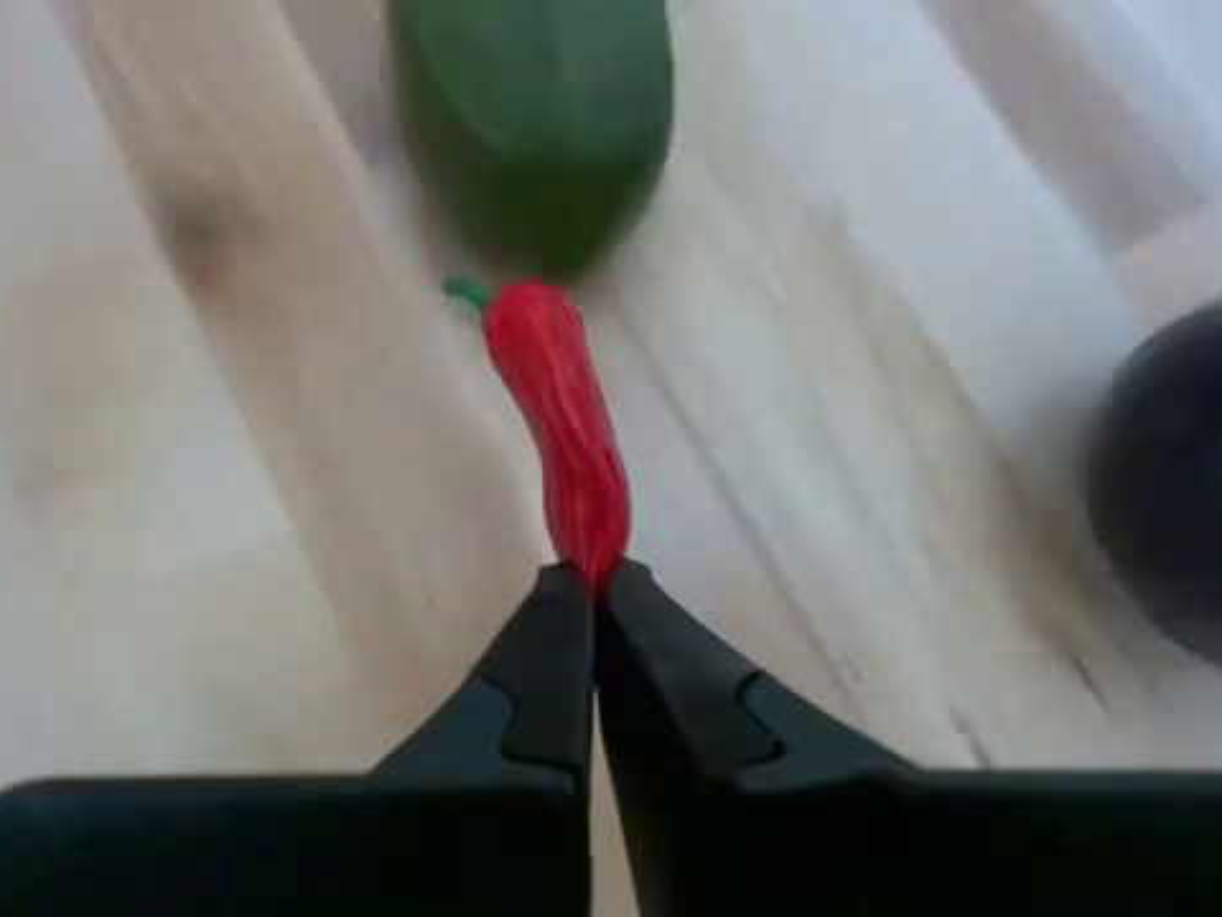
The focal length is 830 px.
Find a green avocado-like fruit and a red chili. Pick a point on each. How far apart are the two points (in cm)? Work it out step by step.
Green avocado-like fruit: pixel (533, 77), depth ≈ 13.3 cm
Red chili: pixel (533, 317), depth ≈ 11.8 cm
Gap across the image ≈ 4.1 cm
Depth gap = 13.3 − 11.8 = 1.5 cm
Distance = √(gap across the image² + depth gap²) = √(4.1² + 1.5²) = 4.4 cm
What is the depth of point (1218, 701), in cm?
15.6
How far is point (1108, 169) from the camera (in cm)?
18.1
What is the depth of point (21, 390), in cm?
15.8
